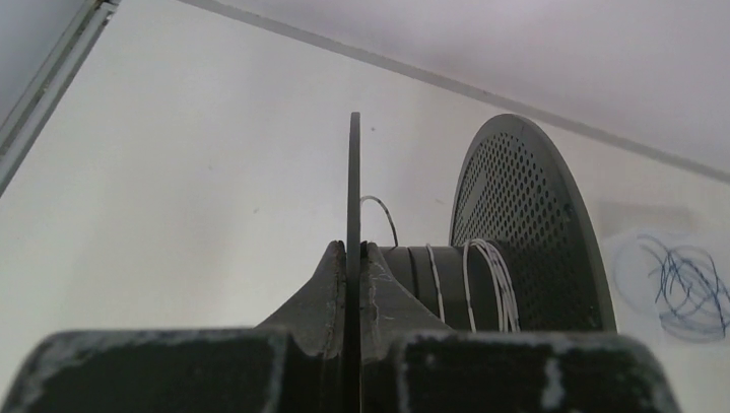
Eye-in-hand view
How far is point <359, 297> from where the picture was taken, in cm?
9.7

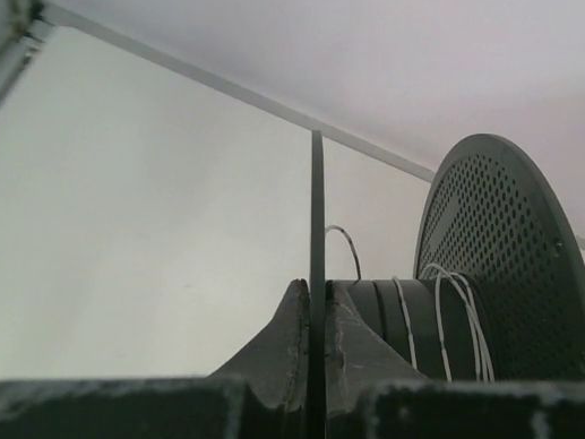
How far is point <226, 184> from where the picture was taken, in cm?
57.4

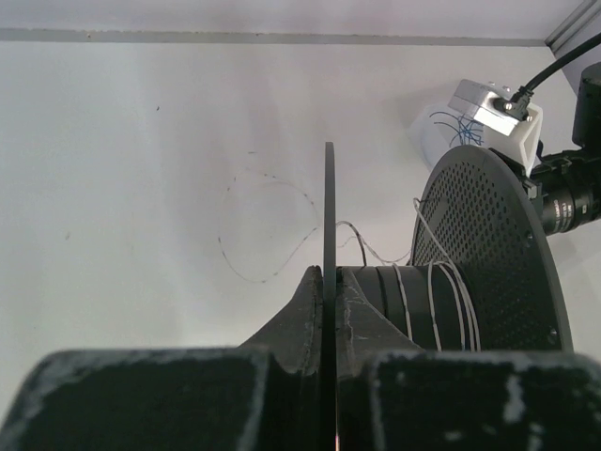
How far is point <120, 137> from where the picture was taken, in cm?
48.7

